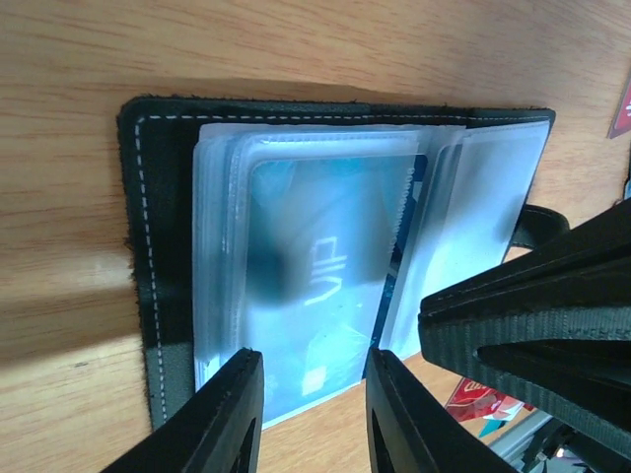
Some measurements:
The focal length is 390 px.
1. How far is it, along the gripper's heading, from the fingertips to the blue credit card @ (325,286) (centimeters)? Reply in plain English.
The approach-axis offset between the TCP and the blue credit card @ (325,286) is 2.0 cm.
